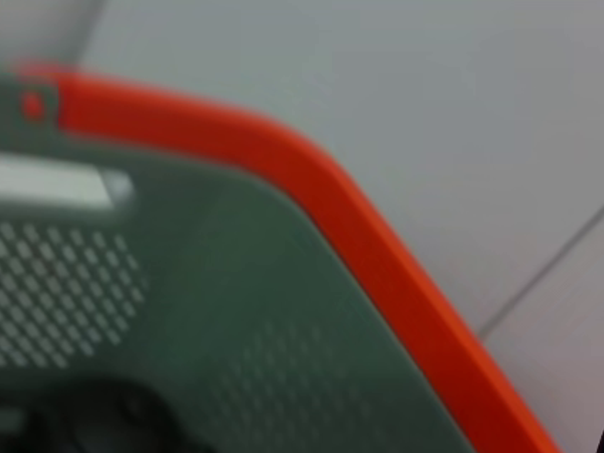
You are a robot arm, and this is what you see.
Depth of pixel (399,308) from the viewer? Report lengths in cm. around 33.3 centimeters
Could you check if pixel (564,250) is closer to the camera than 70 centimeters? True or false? true
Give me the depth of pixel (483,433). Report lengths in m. around 0.304 meters
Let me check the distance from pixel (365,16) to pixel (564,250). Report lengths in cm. around 16.4 centimeters
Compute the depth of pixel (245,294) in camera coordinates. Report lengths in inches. around 15.3 inches
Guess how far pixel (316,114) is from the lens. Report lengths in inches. around 18.6 inches
